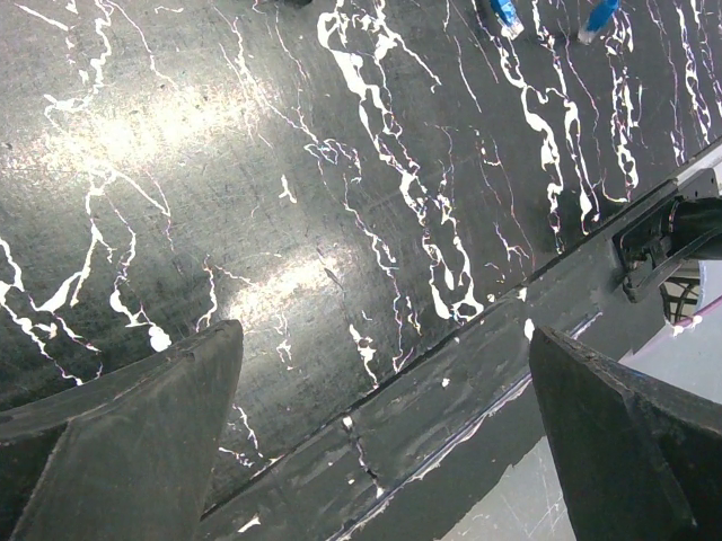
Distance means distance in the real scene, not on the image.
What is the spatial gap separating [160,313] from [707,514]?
230mm

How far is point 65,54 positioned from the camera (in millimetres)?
221

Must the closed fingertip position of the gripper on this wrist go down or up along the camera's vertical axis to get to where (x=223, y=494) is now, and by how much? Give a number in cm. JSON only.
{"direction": "down", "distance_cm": 9.8}

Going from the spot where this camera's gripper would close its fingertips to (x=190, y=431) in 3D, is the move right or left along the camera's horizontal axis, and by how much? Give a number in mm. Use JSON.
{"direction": "left", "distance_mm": 46}

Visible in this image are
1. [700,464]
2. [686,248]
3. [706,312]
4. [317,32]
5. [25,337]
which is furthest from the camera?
[706,312]

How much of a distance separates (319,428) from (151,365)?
0.649ft

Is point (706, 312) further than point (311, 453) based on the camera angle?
Yes

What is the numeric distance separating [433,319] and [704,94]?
0.442 m

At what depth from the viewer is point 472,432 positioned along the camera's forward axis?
0.343 m

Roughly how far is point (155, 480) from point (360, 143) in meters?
0.234

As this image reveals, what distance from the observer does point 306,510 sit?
0.284m

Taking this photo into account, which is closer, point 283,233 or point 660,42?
point 283,233

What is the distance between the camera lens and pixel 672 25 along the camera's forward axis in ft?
1.560

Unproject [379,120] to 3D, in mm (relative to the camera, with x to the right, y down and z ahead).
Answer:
(12, -93, 302)

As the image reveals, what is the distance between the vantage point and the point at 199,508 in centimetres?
12.1

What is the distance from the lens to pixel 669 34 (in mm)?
473

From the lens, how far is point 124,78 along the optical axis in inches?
9.14

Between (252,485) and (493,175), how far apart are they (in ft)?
0.845

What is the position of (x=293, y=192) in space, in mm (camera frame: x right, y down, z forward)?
(-37, -44, 275)

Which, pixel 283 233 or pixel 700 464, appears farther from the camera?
pixel 283 233

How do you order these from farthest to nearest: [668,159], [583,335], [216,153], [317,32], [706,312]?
[706,312], [668,159], [583,335], [317,32], [216,153]

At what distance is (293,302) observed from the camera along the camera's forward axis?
0.276 m

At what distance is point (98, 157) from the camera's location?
228 millimetres

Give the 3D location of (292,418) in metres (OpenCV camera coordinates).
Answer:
(-0.038, 0.083, 0.276)

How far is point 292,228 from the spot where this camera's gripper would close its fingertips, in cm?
14.0

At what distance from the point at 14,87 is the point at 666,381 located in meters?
0.569

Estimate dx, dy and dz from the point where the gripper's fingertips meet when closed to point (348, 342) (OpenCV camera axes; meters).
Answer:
(-0.015, 0.024, 0.145)
